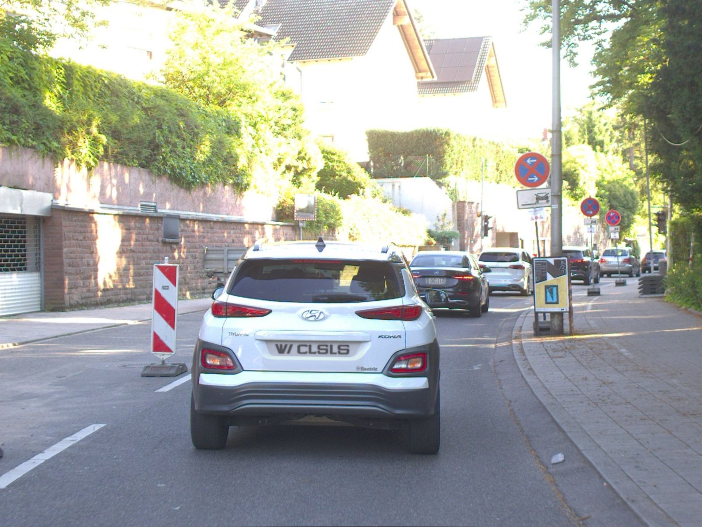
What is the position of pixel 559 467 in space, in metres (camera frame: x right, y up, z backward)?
(1.47, -1.43, -10.64)

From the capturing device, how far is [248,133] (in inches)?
2004

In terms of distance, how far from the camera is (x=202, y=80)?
5094cm

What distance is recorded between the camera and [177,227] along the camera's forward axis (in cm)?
4085

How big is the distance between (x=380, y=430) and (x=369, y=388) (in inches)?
11.5

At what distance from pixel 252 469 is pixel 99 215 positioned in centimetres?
2497

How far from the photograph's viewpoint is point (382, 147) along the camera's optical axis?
78.7m

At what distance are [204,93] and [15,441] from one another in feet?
134

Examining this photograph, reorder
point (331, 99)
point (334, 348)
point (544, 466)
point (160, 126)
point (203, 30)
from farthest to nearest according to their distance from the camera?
point (331, 99) > point (203, 30) > point (160, 126) > point (544, 466) > point (334, 348)

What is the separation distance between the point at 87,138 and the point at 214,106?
12321 millimetres

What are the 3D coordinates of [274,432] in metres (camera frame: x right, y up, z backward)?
(-0.53, -1.17, -10.54)

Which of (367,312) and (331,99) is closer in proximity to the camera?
(367,312)

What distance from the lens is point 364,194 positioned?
234 feet

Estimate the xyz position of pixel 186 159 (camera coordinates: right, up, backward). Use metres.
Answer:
(-4.72, 2.98, -43.21)

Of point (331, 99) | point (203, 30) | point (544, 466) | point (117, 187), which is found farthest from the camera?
point (331, 99)

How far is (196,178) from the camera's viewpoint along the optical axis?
145 feet

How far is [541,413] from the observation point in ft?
45.9

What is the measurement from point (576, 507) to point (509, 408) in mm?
5617

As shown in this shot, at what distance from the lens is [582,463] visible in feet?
35.1

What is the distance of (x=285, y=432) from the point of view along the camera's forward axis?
34.6 ft

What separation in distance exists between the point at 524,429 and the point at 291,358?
11.7ft

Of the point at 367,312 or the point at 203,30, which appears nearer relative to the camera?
the point at 367,312
